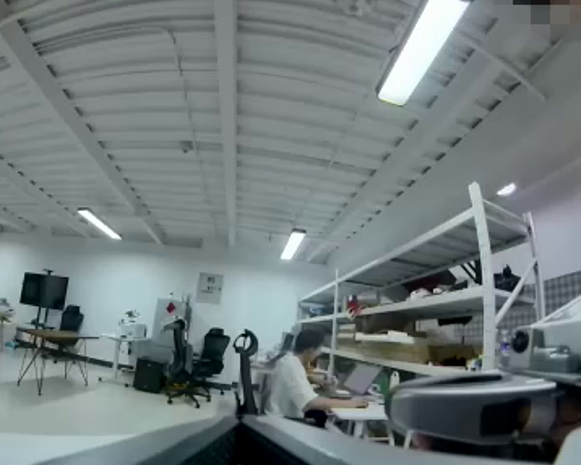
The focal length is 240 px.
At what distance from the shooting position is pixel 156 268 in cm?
412.6

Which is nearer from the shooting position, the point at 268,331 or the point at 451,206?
the point at 451,206

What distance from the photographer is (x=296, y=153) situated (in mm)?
2557

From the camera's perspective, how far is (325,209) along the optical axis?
356.2cm

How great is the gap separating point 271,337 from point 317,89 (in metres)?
3.69

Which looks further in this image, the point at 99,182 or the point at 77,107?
the point at 99,182

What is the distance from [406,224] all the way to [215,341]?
3211 mm

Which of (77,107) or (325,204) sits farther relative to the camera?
(325,204)

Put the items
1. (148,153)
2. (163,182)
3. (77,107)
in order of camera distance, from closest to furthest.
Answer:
(77,107) < (148,153) < (163,182)

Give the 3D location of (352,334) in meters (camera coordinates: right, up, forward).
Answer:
(0.646, -0.967, 2.303)

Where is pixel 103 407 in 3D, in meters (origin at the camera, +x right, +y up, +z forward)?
(-1.951, -1.800, 1.658)

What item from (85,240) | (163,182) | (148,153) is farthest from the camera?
(85,240)

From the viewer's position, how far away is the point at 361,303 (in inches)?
97.13

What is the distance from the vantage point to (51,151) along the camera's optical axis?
2111 millimetres

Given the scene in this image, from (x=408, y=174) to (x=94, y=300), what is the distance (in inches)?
205.79

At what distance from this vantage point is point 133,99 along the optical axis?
1.80 metres

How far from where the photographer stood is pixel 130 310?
363.5 cm

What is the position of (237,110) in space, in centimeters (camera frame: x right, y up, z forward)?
(-40.4, 105.1, 206.7)

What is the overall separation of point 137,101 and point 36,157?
181.8 cm

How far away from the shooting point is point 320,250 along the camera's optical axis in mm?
4609

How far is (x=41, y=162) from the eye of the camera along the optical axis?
87.56 inches

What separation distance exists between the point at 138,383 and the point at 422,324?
3.51 m

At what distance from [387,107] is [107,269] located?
16.024ft
